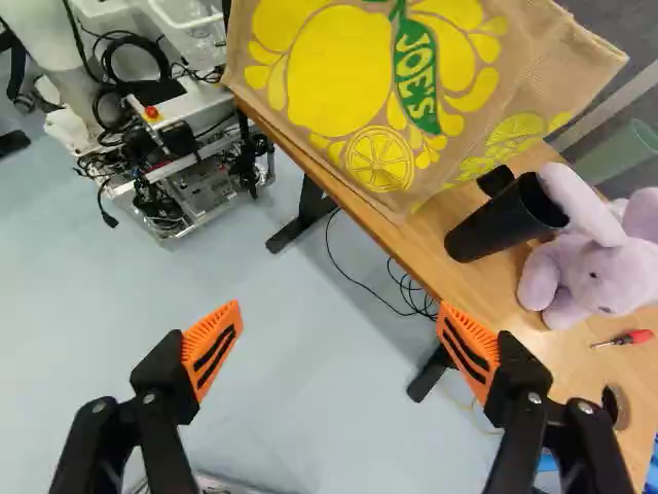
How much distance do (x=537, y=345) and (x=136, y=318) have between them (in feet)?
3.841

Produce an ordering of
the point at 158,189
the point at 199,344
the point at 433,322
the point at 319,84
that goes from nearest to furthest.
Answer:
the point at 199,344, the point at 319,84, the point at 158,189, the point at 433,322

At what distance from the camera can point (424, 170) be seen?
0.362m

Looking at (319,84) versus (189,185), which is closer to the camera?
(319,84)

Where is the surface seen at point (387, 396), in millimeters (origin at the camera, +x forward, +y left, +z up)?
(983, -189, -558)

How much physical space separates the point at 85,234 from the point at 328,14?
1157 mm

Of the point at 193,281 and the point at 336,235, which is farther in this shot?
the point at 336,235

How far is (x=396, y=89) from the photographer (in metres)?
0.343

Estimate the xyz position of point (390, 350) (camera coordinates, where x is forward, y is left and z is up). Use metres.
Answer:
(1.046, -0.214, -0.396)

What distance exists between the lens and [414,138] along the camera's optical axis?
0.354 meters

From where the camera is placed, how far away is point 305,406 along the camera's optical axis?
90.7cm

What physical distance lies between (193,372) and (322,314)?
929mm

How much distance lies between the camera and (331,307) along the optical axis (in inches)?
41.44

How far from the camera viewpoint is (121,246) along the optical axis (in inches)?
37.19

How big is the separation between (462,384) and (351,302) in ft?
1.969

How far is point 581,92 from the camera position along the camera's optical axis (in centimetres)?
23.8

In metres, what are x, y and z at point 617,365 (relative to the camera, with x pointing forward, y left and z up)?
(0.472, -0.551, -0.216)

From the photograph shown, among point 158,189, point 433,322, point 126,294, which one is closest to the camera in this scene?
point 158,189

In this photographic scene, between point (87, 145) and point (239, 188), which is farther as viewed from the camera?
point (239, 188)

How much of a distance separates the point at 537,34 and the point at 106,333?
4.161ft

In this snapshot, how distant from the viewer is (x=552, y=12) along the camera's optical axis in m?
0.213

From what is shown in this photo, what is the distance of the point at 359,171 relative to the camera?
41.9cm

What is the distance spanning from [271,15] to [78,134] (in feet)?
2.198
